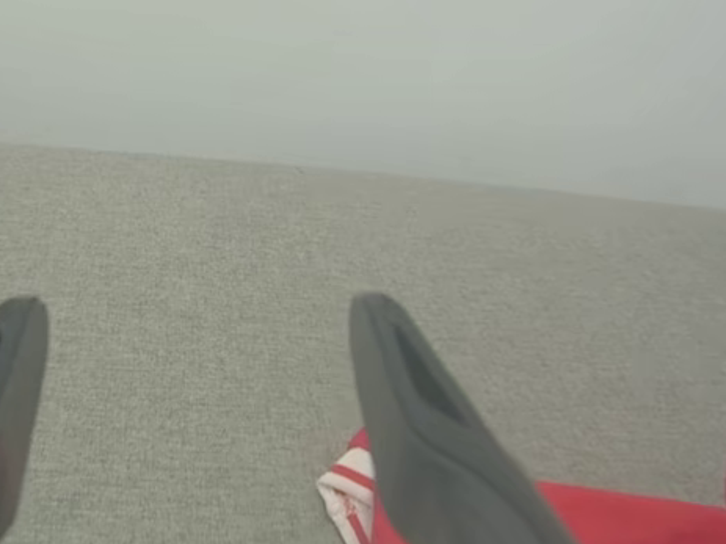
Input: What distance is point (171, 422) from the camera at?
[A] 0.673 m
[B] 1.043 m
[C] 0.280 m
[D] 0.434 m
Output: C
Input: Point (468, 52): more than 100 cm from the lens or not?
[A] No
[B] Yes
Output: A
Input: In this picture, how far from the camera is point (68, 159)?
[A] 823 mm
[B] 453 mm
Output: B
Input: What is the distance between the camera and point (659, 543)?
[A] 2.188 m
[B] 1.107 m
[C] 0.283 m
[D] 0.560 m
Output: C
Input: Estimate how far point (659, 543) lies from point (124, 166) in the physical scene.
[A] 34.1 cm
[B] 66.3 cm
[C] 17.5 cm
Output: A
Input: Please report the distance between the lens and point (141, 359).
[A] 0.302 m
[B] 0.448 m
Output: A
